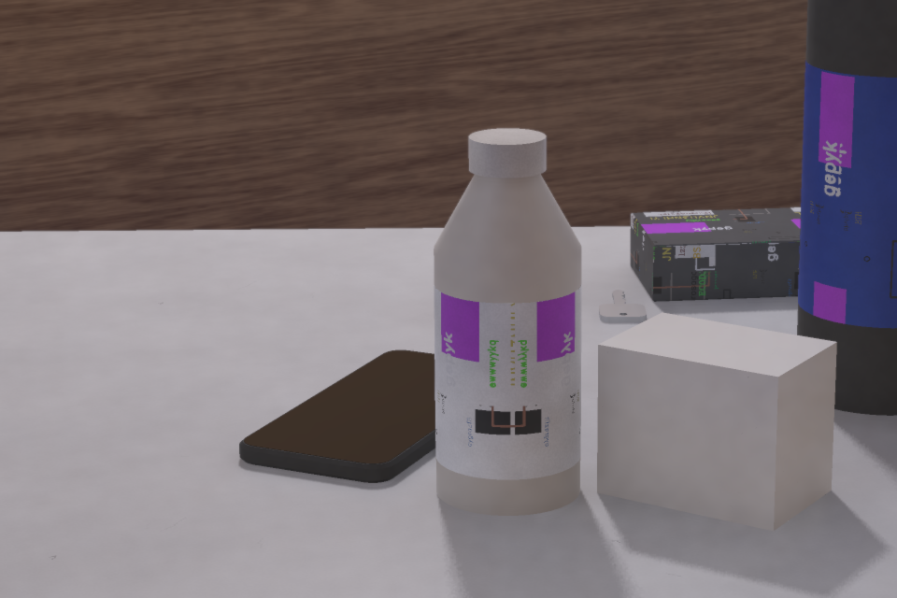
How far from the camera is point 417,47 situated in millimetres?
3557

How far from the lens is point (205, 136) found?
134.82 inches

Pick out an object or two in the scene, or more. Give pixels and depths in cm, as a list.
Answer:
- bottle [507, 336]: 92.0 cm

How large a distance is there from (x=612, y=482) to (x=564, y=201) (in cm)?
280.4

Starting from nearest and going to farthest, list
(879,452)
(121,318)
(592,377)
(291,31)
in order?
1. (879,452)
2. (592,377)
3. (121,318)
4. (291,31)

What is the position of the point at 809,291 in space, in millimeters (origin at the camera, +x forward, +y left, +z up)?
(1061, -160, 4)

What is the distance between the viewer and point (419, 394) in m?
1.059

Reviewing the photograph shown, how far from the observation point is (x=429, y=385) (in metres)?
1.072

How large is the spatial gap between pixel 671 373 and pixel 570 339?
41 millimetres

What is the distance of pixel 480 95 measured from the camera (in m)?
3.630

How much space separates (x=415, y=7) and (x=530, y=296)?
265.9 centimetres

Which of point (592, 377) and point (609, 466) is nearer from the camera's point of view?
point (609, 466)

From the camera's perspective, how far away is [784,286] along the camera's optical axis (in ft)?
4.035

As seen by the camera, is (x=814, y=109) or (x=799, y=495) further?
(x=814, y=109)

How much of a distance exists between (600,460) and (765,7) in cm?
297.3

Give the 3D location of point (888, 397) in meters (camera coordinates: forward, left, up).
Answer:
(1.049, -0.192, -0.043)

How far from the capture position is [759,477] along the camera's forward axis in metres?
0.920

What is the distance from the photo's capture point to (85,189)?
3355 millimetres
